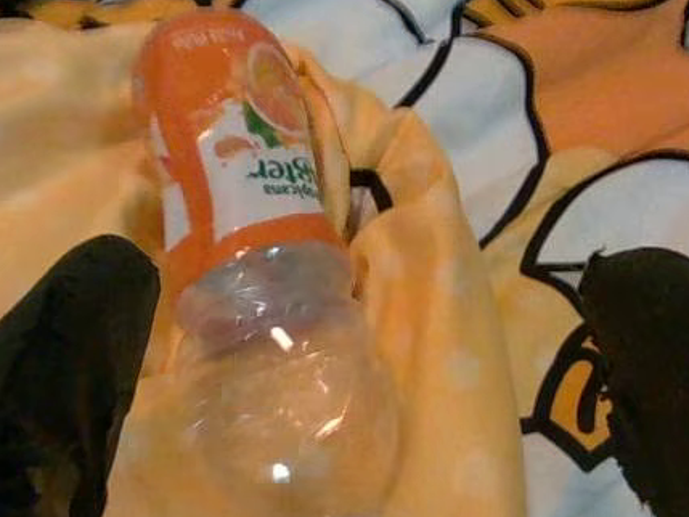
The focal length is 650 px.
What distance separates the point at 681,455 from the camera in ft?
0.26

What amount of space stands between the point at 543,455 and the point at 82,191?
0.17 metres

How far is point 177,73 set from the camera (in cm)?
19.1

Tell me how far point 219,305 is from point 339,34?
0.572ft

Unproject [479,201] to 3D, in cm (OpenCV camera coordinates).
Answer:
(5.4, -2.3, 26.2)

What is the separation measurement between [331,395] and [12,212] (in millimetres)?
113

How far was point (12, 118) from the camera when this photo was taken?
20.9 centimetres

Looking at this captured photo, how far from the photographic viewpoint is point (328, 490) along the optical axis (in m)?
0.16

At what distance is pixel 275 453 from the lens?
16.2 cm

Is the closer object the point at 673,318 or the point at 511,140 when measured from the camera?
the point at 673,318

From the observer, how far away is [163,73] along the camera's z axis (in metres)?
0.19

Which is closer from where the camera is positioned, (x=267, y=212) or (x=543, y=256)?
(x=267, y=212)

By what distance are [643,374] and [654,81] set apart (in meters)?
0.27

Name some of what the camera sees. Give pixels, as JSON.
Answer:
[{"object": "clear plastic bottle", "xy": [269, 305]}]

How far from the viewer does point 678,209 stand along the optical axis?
27.5 cm

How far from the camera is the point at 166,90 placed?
0.19 meters

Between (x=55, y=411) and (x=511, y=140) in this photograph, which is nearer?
(x=55, y=411)

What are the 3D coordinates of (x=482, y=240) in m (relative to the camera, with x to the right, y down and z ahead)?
(0.053, -0.007, 0.254)
